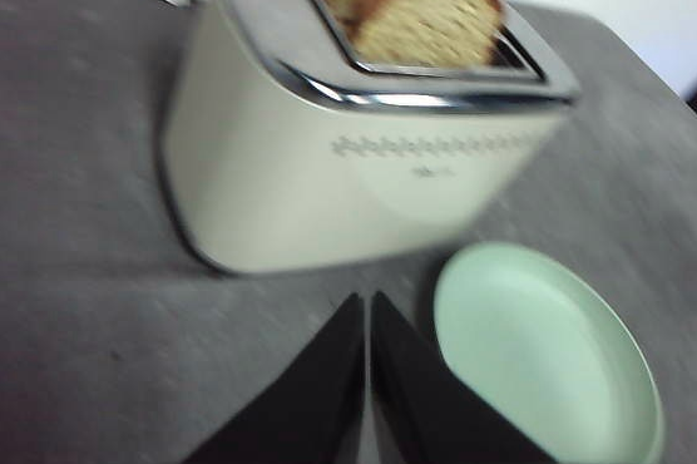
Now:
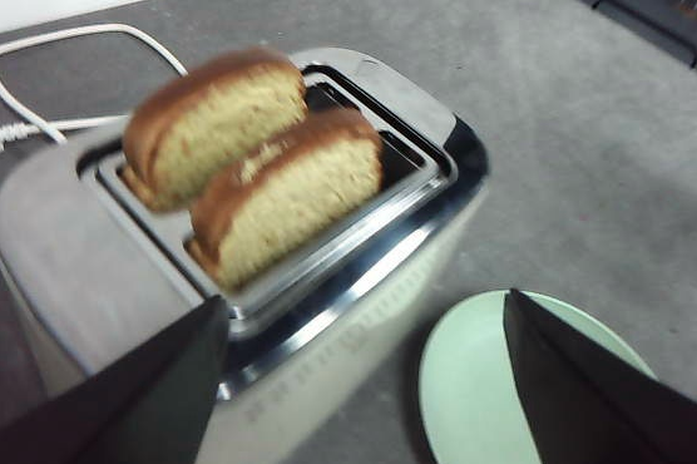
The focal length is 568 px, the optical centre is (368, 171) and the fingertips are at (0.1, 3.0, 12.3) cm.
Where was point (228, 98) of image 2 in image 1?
out of view
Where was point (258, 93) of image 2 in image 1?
out of view
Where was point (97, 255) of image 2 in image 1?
out of view
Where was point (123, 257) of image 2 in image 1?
[297, 5]
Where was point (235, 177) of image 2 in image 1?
out of view
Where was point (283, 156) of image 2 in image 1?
out of view
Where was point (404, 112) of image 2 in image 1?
[521, 38]
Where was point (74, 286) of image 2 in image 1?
[261, 0]
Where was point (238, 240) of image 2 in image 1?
[382, 29]
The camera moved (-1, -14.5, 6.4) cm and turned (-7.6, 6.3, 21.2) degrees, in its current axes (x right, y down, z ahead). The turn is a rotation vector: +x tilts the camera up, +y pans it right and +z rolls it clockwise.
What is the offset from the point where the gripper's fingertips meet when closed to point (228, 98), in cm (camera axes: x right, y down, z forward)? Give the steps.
In image 1: out of view, so can't triangulate
Depth by eye ≈ 27.5 cm
Right of the camera = (x − centre x) × depth / focal length = (228 − 368) × 27.5 / 568 = -6.8 cm
Down from the camera = (y − centre y) × depth / focal length = (98 − 171) × 27.5 / 568 = -3.5 cm
From the fingertips = (right, down, depth) − fingertips = (-6.8, -3.5, 27.5) − (0.1, 3.0, 12.3) = (-6.9, -6.5, 15.2) cm
Between the fingers? no
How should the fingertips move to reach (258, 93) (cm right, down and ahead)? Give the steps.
In image 1: out of view, so can't triangulate
Depth by eye ≈ 29.0 cm
Right of the camera = (x − centre x) × depth / focal length = (258 − 368) × 29.0 / 568 = -5.6 cm
Down from the camera = (y − centre y) × depth / focal length = (93 − 171) × 29.0 / 568 = -4.0 cm
From the fingertips = (right, down, depth) − fingertips = (-5.6, -4.0, 29.0) − (0.1, 3.0, 12.3) = (-5.7, -7.0, 16.7) cm
Between the fingers? no
